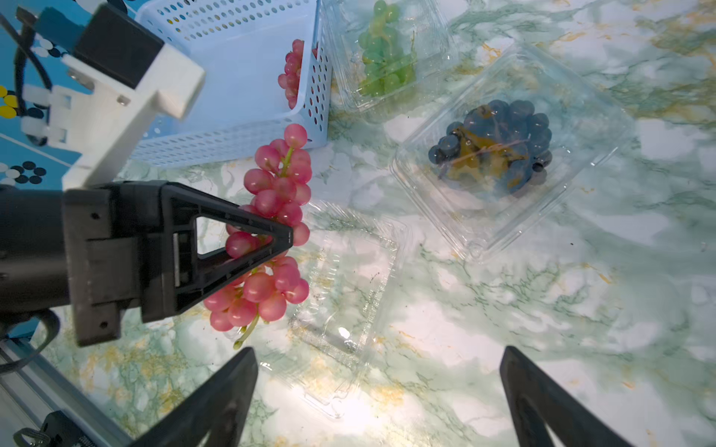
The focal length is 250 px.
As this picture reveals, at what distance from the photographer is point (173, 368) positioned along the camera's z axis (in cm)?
32.5

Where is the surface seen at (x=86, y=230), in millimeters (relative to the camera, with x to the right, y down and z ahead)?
(-124, 5, 109)

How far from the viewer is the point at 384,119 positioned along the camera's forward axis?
13.05 inches

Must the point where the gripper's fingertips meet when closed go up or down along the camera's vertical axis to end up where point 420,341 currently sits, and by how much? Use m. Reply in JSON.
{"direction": "down", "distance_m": 0.066}

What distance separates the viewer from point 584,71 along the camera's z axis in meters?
0.280

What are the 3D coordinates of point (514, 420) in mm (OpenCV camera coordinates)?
(47, 62, 82)

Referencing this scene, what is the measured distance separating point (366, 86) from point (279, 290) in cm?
25.9

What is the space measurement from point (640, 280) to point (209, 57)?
2.230 ft

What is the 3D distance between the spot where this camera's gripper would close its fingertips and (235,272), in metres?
0.116

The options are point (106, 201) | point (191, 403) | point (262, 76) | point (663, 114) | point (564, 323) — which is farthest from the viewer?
point (262, 76)

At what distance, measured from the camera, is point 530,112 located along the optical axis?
0.779ft

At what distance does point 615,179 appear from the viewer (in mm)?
246

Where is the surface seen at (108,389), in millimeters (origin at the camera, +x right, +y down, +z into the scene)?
(-363, 219, 344)

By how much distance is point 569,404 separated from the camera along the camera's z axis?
64mm

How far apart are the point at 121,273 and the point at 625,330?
35.9cm

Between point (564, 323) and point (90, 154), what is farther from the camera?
point (564, 323)

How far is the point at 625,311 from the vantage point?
21.9 cm

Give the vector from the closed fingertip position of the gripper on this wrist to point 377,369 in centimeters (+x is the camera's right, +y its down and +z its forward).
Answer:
(0.6, 9.6, 16.4)

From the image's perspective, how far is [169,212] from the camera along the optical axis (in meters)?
0.131

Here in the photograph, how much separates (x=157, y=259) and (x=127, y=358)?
0.357 metres

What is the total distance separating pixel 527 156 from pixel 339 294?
9.37 inches

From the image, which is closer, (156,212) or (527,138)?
(156,212)

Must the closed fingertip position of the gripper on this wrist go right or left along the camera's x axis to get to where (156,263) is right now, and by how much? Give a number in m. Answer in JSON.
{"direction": "left", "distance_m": 0.112}

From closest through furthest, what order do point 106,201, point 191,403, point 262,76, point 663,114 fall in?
point 191,403 < point 106,201 < point 663,114 < point 262,76

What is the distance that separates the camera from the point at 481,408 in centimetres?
22.9

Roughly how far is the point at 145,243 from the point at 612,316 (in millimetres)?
348

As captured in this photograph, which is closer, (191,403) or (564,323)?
(191,403)
